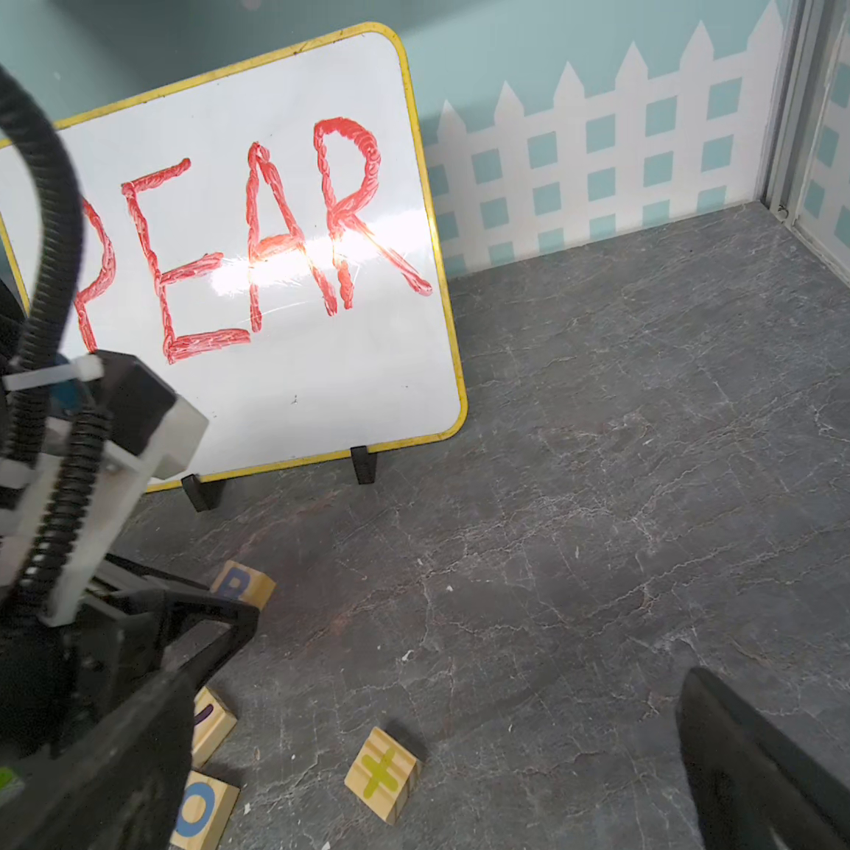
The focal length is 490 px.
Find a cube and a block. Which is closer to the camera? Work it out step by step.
Cube: pixel (214, 722), depth ≈ 30.2 cm
Block: pixel (381, 778), depth ≈ 25.8 cm
Comparison: 25.8 < 30.2
Answer: block
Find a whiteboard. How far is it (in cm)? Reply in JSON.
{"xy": [322, 366], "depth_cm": 39.9}
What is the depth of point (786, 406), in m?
0.357
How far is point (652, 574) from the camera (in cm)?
30.5
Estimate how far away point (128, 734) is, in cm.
7.3
